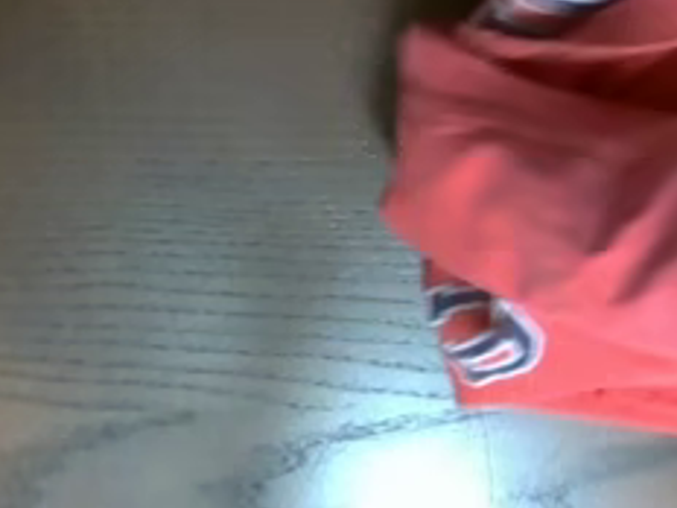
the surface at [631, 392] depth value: 278 mm
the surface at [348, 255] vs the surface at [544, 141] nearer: The surface at [544, 141]
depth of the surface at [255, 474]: 345 mm
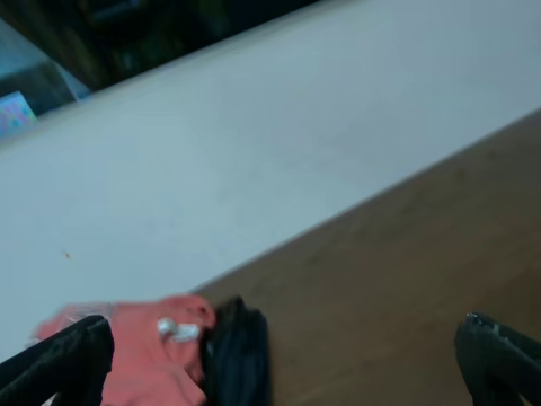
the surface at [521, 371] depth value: 69 mm
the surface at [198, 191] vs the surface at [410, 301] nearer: The surface at [410, 301]
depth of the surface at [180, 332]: 415 mm
